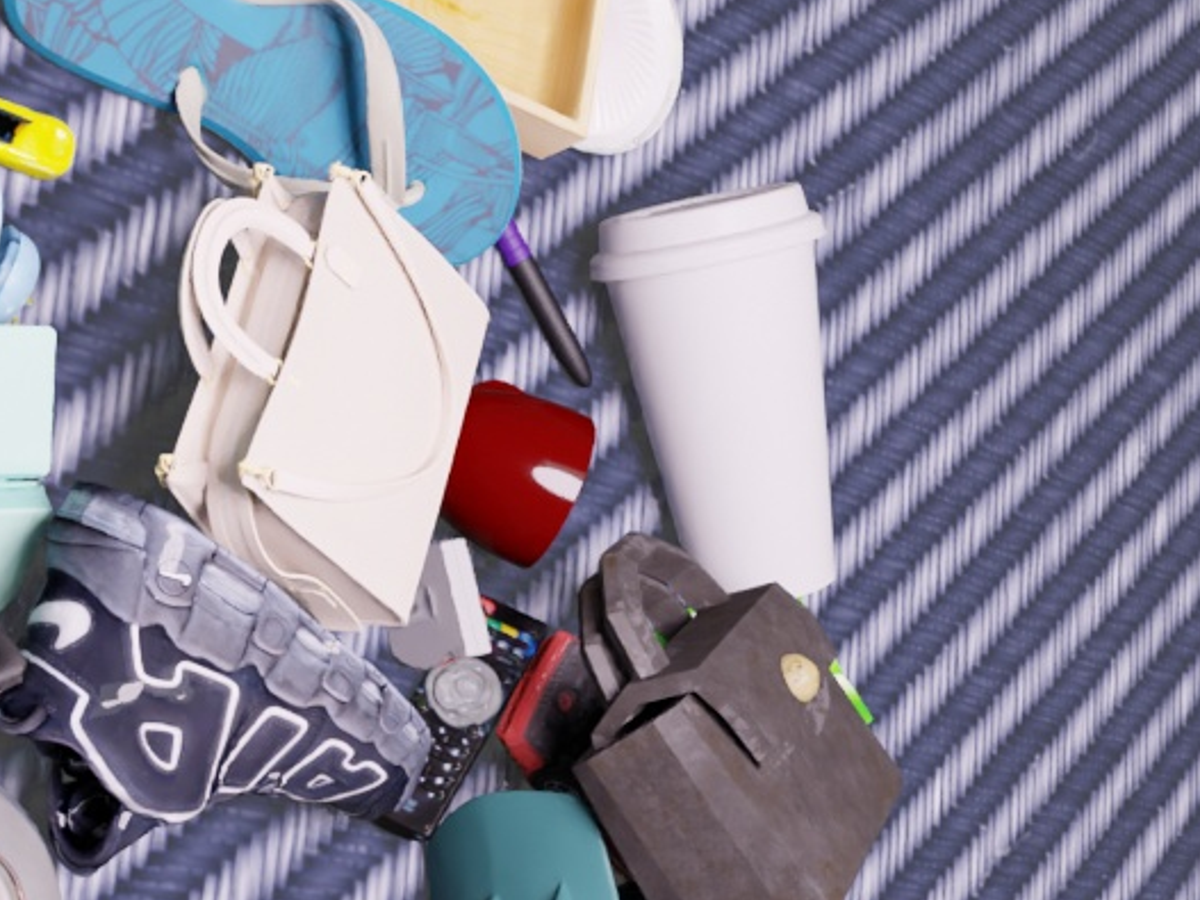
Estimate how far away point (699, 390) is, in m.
1.112
